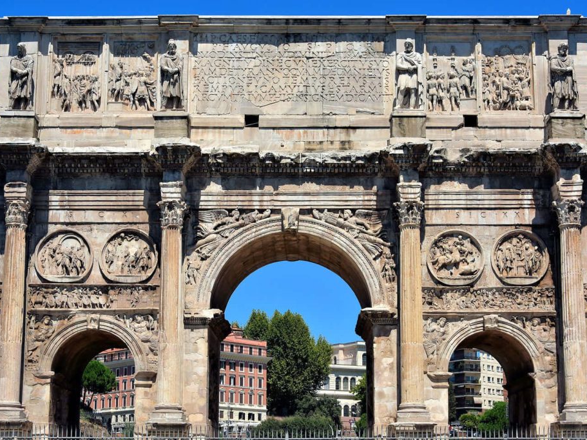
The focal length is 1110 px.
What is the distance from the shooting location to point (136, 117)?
23310mm

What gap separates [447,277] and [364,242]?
1853 millimetres

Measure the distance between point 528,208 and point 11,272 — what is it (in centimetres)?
1057

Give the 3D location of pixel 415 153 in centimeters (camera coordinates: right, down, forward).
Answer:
(245, -133, 2224)

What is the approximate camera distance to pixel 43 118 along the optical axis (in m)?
23.4

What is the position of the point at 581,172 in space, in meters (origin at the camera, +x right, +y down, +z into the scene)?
(5.93, -0.98, 22.88)

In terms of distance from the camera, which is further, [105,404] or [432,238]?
[105,404]

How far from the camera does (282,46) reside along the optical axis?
23.8 m

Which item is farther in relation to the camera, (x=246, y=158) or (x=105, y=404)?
(x=105, y=404)

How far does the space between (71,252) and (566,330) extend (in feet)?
33.2

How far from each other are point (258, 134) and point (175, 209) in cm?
241

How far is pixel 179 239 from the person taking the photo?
22357 mm

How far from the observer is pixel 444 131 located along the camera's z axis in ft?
75.9

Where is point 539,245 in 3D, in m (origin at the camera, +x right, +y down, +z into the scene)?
(5.06, 0.52, 22.86)

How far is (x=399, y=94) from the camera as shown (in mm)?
22986

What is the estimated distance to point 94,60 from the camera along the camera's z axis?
2382 cm

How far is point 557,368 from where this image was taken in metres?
22.2

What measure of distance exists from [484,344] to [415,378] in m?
3.46

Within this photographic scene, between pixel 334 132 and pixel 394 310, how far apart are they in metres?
3.91

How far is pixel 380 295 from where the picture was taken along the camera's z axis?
22.5 m
